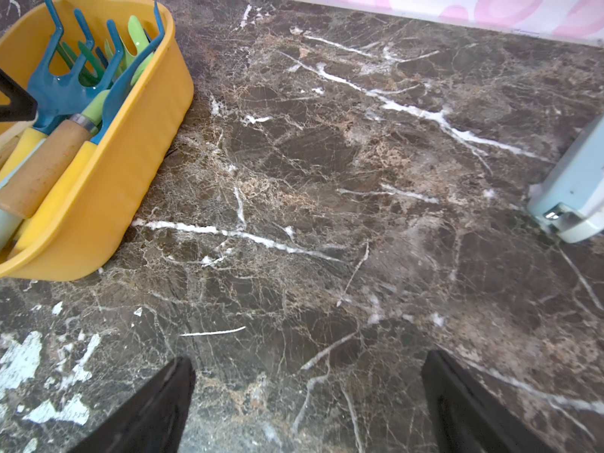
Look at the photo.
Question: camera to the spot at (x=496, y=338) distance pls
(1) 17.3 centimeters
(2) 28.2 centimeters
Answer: (1)

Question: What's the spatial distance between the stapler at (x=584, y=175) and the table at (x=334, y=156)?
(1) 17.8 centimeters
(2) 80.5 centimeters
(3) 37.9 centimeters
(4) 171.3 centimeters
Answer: (1)

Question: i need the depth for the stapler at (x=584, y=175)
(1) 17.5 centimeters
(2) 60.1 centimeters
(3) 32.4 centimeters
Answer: (1)

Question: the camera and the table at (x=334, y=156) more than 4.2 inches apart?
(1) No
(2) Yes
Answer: (2)

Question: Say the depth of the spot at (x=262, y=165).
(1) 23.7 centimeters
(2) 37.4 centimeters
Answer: (1)

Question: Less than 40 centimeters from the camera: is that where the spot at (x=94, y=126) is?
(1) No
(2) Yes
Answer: (2)

